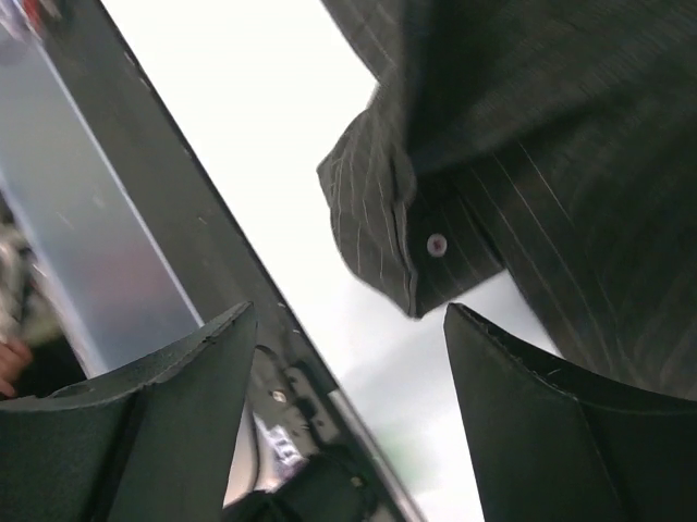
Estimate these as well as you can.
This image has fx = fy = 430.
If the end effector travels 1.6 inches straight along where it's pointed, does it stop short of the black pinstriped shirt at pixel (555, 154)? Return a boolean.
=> True
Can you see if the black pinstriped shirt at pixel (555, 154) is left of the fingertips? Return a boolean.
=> False
